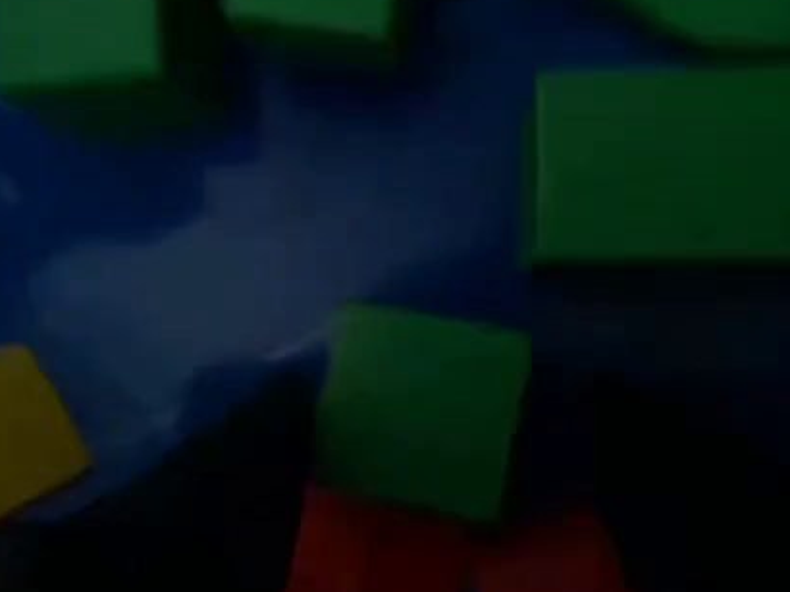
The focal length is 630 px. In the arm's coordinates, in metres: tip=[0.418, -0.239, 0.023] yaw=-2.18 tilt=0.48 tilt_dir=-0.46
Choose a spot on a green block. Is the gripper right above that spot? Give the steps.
Green block: at (426, 403)
Going straight down, the gripper lands at: (442, 396)
Error right in the image ≈ -0.003 m
Error up in the image ≈ -0.001 m
Image right, in the arm's axes = (cos(yaw), sin(yaw)) = (cos(-2.18), sin(-2.18)) = (-0.572, -0.820)
Image up, in the arm's axes = (-sin(yaw), cos(yaw)) = (0.820, -0.572)
Move = error right × image right + error up × image up = -0.003 × (-0.572, -0.820) + (-0.001) × (0.820, -0.572) = (0.001, 0.003) m
New position = tip + move = (0.418, -0.239) + (0.001, 0.003) = (0.419, -0.236) m
Distance to move = √(0.001² + 0.003²) = 0.003 m
Lined up (within 0.02 m)? 0.003 < 0.02, so yes
